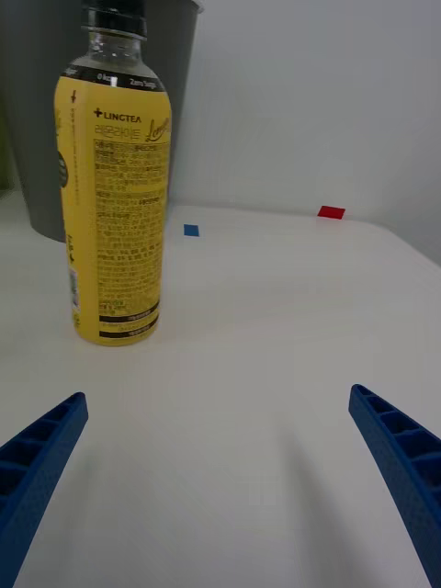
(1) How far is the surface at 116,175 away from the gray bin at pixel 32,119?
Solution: 18.9 centimeters
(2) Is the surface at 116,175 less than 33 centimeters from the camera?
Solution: yes
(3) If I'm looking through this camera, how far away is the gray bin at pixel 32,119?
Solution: 31.3 centimeters
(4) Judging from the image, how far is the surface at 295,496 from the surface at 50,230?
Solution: 33.9 centimeters
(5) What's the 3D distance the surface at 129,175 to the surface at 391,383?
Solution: 23.0 centimeters
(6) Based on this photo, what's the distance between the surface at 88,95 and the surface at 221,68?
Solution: 35.1 centimeters
